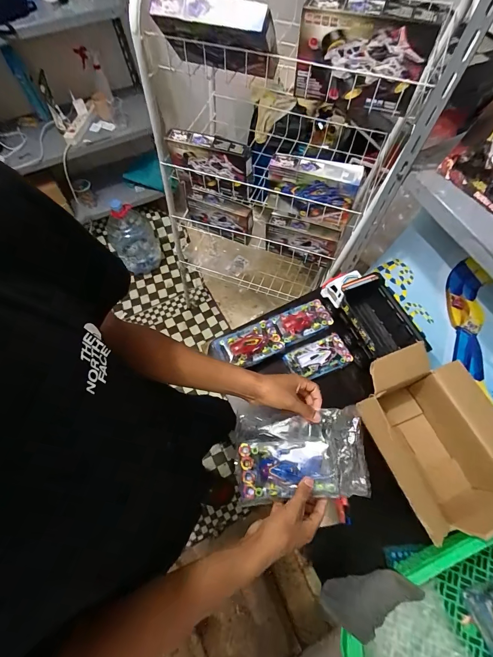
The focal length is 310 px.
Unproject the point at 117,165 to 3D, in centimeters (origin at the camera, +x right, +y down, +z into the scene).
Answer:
(-76.2, -96.5, 183.3)

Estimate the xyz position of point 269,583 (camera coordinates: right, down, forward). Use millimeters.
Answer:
(94, 1053, 1276)

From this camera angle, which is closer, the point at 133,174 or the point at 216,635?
the point at 216,635

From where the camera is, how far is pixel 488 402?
773 mm

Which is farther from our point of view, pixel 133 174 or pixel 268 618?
pixel 133 174

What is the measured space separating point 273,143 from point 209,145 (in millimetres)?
976

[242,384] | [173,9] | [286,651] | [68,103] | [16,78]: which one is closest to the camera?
[242,384]

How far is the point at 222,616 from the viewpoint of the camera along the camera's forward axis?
4.077 feet

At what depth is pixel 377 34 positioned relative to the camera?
0.537 metres

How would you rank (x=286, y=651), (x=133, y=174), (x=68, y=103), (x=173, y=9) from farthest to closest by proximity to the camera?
(x=133, y=174) > (x=68, y=103) > (x=286, y=651) > (x=173, y=9)

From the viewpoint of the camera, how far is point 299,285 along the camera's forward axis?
57.44 inches

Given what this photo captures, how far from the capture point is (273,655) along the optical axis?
45.82 inches

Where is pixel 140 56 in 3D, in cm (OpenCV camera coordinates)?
(-23.7, -60.8, 69.2)

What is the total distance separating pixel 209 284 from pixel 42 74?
1232 millimetres

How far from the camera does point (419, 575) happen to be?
534 mm

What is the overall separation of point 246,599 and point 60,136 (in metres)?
2.263

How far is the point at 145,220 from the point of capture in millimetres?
1937

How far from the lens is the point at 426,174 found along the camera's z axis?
24.50 inches

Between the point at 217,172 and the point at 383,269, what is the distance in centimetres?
57.1

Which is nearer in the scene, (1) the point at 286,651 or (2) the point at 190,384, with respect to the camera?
(2) the point at 190,384

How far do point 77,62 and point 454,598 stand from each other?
7.632 feet

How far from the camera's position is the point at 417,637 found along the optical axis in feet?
2.062

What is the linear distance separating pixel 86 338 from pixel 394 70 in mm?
702
